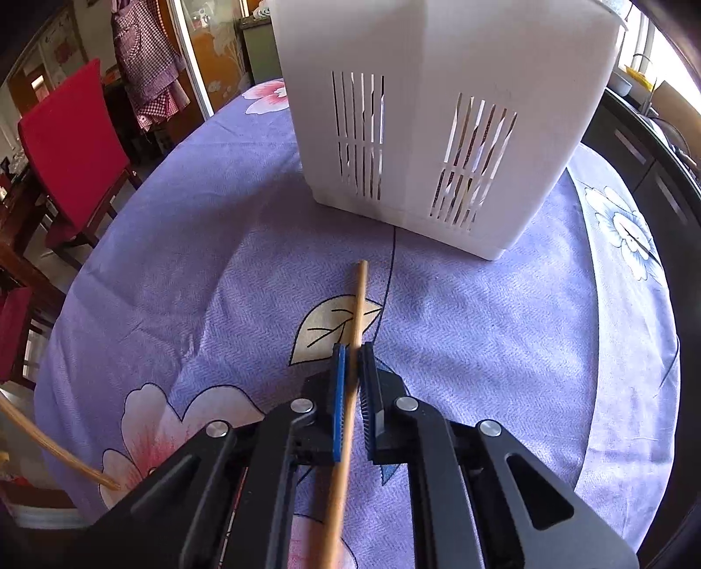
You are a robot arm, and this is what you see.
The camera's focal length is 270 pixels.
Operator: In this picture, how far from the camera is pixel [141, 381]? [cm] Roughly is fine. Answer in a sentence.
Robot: Its depth is about 12 cm.
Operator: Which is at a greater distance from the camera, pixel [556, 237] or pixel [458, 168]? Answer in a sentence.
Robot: I'd go with pixel [556, 237].
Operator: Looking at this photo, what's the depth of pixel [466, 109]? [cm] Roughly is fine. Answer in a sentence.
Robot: It's about 8 cm away.
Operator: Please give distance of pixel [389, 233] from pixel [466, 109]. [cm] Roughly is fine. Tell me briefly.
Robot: Around 9 cm.
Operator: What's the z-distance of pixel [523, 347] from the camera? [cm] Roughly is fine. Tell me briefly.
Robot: 13 cm.
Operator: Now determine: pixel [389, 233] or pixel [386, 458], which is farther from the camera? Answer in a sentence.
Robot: That would be pixel [389, 233].
